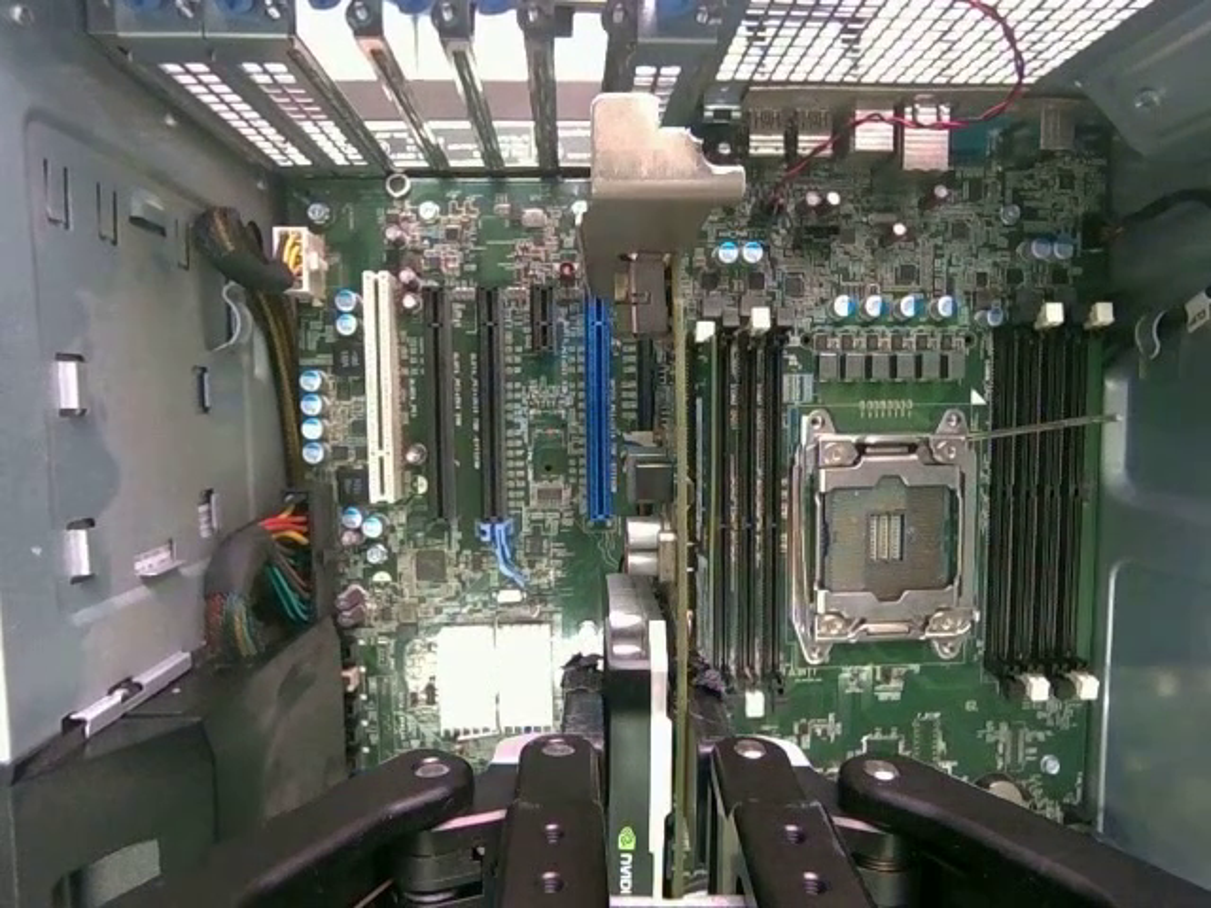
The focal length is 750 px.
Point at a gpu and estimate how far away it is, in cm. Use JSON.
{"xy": [638, 661], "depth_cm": 13.4}
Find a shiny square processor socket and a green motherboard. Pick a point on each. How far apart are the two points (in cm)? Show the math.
Shiny square processor socket: at (886, 530), depth ~ 30.0 cm
Green motherboard: at (511, 549), depth ~ 29.5 cm
Difference across the image ~ 15.0 cm
Depth difference = 30.0 - 29.5 = 0.5 cm
Total distance = sqrt(difference across the image**2 + depth difference**2) = sqrt(15.0**2 + 0.5**2) = 15.0 cm
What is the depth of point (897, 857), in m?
0.09
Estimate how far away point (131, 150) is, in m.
0.19
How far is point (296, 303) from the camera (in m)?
0.28
